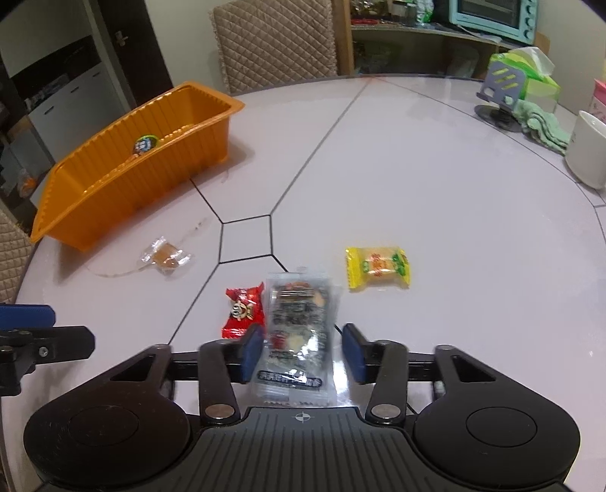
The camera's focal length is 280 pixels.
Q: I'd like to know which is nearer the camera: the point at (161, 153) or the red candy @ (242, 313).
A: The red candy @ (242, 313).
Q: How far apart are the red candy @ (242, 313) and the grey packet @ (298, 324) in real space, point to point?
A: About 3.9 cm.
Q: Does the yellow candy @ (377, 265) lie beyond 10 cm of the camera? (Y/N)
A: Y.
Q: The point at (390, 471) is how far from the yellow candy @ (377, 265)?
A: About 15.8 cm.
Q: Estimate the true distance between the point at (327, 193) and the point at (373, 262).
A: About 9.4 cm.
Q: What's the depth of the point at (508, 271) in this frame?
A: About 18.4 cm.
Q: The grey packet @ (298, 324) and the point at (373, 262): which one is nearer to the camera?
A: The grey packet @ (298, 324).
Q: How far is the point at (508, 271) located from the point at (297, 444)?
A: About 21.8 cm.
